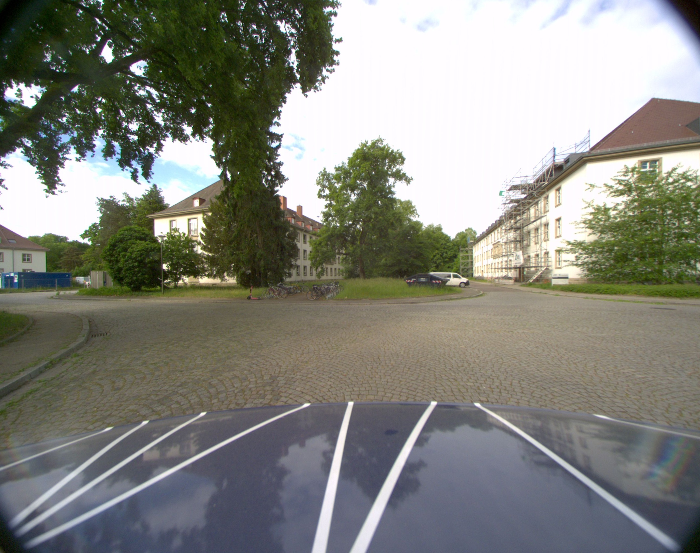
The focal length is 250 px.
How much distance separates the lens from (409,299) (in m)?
16.6

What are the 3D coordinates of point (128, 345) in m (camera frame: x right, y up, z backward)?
(-6.07, -1.81, -6.70)

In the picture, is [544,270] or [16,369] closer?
[16,369]

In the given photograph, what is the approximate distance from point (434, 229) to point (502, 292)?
42923 mm

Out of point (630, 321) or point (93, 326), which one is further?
point (93, 326)

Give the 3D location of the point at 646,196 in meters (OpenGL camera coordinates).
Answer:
(21.54, 6.04, -17.92)

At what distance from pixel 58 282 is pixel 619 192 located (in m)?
75.3

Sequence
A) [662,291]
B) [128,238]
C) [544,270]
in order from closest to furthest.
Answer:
[662,291], [128,238], [544,270]

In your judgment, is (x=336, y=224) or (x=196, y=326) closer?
(x=196, y=326)

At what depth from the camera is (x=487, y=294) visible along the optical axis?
2003 cm

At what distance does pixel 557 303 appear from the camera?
12.9 m

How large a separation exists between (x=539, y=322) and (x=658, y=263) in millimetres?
18295

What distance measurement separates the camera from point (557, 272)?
2796 cm

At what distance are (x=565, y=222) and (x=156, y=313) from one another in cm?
3636

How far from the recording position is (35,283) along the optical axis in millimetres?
40520

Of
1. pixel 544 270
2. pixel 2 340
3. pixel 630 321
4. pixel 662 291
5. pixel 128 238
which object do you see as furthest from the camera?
pixel 544 270

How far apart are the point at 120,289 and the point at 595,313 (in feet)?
125

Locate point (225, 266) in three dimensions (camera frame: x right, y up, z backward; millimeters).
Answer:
(-11372, 1190, -22138)

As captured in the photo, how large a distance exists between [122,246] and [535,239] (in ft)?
157

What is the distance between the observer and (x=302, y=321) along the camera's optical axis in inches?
357

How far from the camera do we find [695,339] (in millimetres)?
5824

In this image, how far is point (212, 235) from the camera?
73.9ft

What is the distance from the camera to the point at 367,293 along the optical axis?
17.6 m
